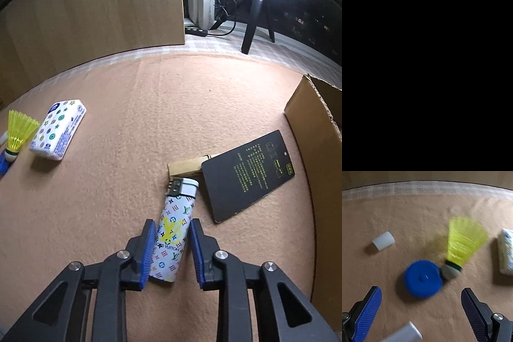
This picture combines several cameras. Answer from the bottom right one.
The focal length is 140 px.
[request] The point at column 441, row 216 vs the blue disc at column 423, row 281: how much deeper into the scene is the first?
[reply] 63mm.
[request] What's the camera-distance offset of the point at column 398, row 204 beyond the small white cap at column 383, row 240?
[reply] Depth difference is 48mm.
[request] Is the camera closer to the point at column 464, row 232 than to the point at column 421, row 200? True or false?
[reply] True.
